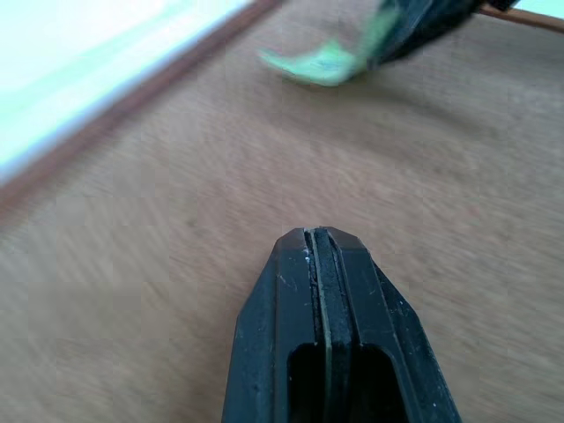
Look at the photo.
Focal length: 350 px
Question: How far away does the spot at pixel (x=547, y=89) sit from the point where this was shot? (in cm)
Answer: 18.9 cm

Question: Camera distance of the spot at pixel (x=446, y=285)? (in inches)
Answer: 4.3 in

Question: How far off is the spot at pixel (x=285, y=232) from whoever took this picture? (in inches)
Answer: 4.7 in

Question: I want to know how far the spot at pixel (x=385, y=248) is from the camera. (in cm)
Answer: 11.8 cm

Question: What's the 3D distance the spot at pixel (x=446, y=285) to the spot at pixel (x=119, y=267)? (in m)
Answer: 0.103 m

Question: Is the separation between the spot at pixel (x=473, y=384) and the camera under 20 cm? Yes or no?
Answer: yes

